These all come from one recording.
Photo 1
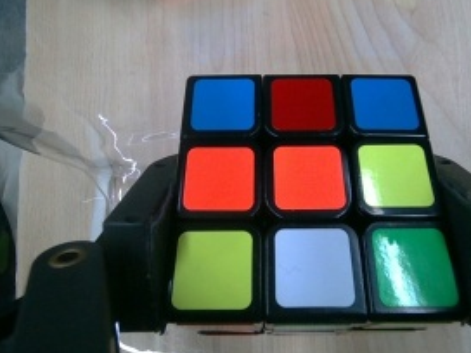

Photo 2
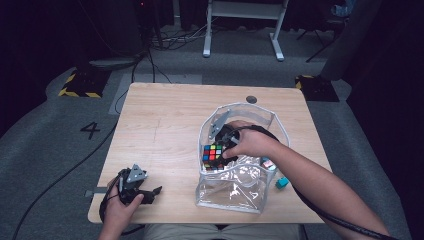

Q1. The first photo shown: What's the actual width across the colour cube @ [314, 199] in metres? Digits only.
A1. 0.056

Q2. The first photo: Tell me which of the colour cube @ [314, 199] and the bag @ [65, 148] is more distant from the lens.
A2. bag

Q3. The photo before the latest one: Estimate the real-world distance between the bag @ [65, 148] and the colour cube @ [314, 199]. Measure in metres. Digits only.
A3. 0.197

